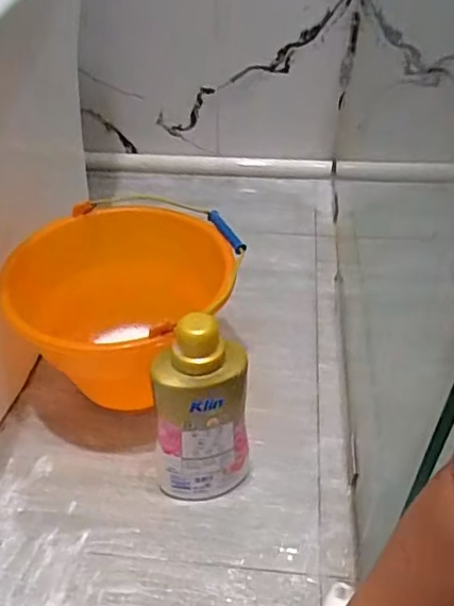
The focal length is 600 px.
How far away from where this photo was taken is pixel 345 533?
0.62 m

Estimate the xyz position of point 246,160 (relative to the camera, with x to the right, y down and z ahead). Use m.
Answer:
(0.035, -0.267, 1.190)

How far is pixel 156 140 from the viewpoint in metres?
1.20

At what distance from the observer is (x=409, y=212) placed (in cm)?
115.7

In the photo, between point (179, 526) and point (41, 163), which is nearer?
point (179, 526)

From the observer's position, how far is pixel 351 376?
0.79m

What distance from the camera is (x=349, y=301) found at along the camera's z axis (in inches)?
36.11

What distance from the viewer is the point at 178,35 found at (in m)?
1.08

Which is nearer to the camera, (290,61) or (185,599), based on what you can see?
(185,599)

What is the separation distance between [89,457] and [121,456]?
3.7 cm

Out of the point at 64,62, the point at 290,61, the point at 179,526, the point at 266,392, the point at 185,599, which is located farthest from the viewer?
the point at 290,61

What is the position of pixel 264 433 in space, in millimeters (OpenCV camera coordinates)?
(45, 157, 715)

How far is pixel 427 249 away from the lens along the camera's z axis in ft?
3.33

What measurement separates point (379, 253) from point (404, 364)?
241mm

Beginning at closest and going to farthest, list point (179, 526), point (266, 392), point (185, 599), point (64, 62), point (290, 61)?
point (185, 599), point (179, 526), point (266, 392), point (64, 62), point (290, 61)

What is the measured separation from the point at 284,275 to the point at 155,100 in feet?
1.41

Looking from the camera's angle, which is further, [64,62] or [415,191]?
[415,191]

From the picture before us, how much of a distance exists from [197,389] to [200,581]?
8.08 inches

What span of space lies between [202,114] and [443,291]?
0.54 m

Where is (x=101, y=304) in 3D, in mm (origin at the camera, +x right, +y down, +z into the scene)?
(-168, 3, 810)

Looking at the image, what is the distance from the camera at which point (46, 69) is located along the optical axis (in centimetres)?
97.4

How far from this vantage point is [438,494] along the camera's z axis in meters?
0.36

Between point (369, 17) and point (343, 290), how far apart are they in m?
0.47
